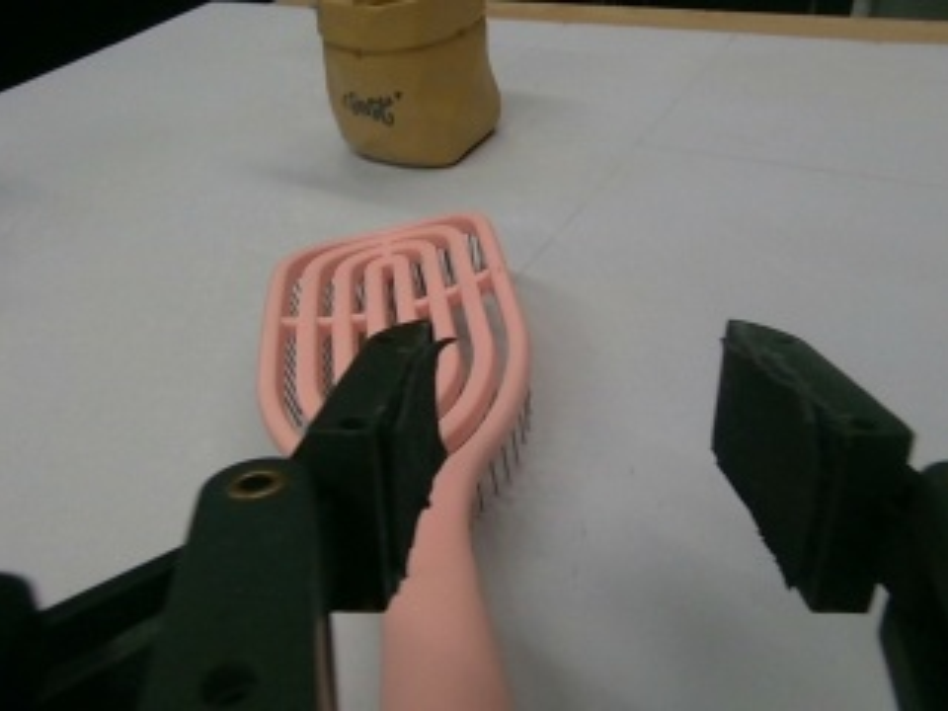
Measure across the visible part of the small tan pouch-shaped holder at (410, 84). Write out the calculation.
True span ~ 8.1 cm
Opposite edges: (327, 82), (496, 82)
Span in pixels = 496 - 327 = 169 px
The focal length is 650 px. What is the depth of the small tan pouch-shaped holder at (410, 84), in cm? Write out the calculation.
Distance = focal length * true span / span in pixels = 650 * 8.1 / 169 = 31.2 cm
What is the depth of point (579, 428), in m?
0.189
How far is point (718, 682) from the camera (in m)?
0.135
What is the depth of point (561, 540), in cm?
16.4
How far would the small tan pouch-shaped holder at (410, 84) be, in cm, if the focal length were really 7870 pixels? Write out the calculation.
Distance = focal length * true span / span in pixels = 7870 * 8.1 / 169 = 377.2 cm
